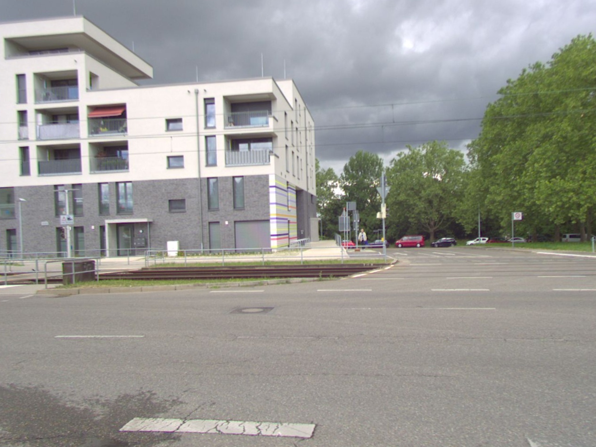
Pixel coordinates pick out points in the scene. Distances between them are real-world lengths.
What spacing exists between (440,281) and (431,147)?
66967 millimetres

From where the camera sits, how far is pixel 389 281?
14140 mm

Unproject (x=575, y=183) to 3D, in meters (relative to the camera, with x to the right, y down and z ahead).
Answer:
(20.50, -2.86, 34.12)

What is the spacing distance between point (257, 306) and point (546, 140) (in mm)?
35203

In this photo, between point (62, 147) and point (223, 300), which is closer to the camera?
point (223, 300)

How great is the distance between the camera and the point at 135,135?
37.4 meters

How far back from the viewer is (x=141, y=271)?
75.9 ft

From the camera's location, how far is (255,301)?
10391mm

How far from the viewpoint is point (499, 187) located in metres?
43.7

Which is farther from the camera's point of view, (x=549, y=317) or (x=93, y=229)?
(x=93, y=229)

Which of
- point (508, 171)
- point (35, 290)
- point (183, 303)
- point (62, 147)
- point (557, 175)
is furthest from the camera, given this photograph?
point (508, 171)

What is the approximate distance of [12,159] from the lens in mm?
38819

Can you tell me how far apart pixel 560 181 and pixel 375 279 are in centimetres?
2583

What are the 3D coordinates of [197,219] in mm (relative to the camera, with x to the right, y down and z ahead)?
(-7821, -328, 36626)

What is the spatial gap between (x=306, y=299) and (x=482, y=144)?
48.7 m

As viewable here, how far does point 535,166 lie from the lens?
36586mm

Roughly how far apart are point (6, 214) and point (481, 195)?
48.1 meters

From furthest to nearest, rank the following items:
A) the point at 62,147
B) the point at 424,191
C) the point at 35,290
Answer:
the point at 424,191, the point at 62,147, the point at 35,290

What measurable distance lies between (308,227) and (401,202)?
28.4 meters

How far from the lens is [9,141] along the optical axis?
1531 inches

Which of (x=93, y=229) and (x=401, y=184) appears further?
(x=401, y=184)

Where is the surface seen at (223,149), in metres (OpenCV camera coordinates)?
(-5.76, -5.55, 36.37)

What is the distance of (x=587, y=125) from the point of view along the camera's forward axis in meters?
34.2
